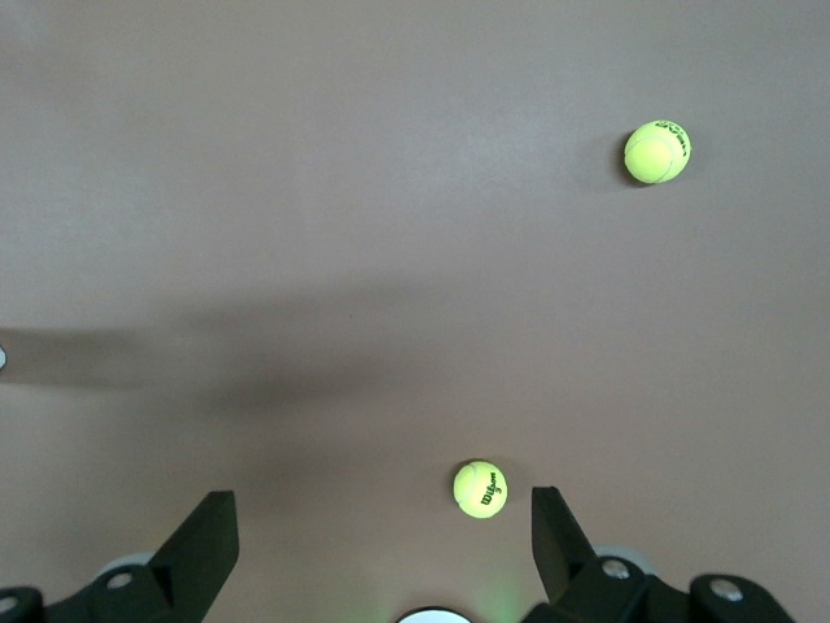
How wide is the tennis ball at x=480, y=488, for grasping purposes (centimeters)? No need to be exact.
Close to 7cm.
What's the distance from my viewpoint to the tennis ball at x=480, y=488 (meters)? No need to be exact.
Roughly 0.62m.
